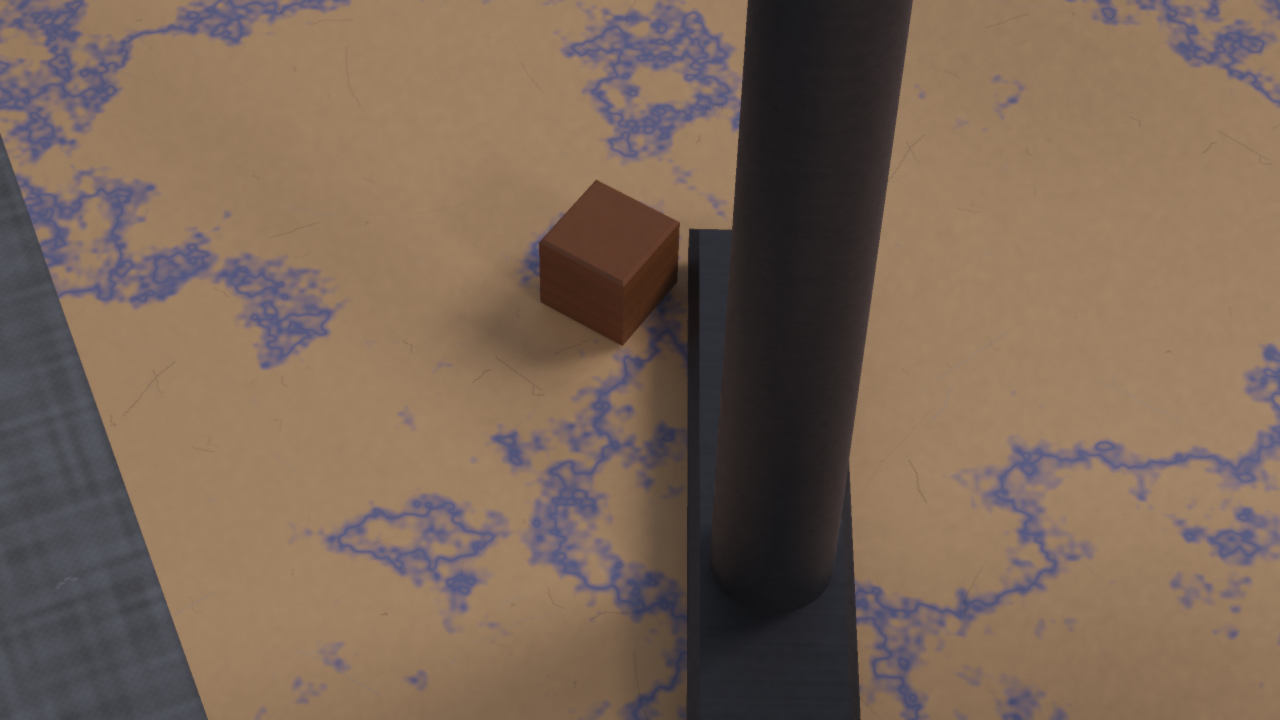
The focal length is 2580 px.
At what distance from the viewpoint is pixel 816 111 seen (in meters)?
0.355

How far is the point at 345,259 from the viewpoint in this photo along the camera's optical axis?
522 mm

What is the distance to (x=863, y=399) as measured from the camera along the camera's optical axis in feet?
1.648

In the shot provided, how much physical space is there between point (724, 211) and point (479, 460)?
8.0 cm

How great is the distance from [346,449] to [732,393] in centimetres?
10.6

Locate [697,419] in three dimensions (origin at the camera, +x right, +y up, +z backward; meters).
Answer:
(0.011, -0.011, -0.484)

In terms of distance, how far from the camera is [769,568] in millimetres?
447

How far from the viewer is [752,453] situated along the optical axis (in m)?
0.422

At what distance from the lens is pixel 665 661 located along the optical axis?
46.6 cm

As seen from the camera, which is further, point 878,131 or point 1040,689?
point 1040,689

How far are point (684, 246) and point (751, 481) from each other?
10.7 centimetres

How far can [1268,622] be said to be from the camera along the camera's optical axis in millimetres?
473

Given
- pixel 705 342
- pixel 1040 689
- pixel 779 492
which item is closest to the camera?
pixel 779 492

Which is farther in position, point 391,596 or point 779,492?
point 391,596

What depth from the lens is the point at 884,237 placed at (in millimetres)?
528

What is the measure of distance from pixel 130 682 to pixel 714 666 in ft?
0.344

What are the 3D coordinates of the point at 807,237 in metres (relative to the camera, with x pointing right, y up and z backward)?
(0.024, 0.018, -0.377)
